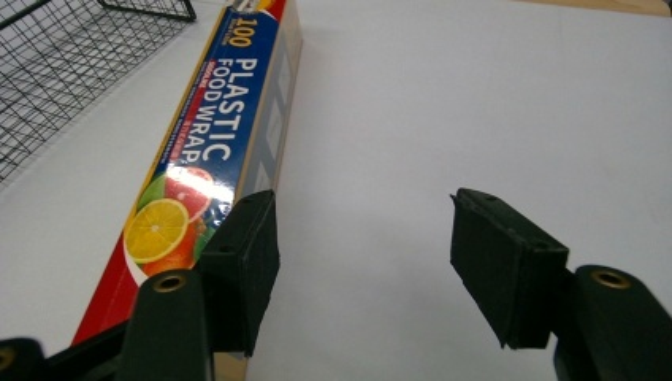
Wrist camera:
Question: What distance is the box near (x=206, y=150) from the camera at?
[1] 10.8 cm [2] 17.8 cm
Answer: 2

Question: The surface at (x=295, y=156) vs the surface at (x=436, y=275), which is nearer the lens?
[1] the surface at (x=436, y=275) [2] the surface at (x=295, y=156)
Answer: 1

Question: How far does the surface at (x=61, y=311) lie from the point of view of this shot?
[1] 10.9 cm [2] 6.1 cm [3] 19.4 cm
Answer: 3

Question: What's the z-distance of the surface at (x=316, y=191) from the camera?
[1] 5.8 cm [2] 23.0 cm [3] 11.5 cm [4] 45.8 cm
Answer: 2

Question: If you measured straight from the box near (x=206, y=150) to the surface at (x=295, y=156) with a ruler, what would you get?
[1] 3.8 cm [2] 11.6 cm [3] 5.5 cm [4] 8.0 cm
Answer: 4

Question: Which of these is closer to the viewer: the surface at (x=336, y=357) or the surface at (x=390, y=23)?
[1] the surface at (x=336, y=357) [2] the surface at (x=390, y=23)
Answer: 1

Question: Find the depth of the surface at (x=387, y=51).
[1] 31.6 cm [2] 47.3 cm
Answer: 1

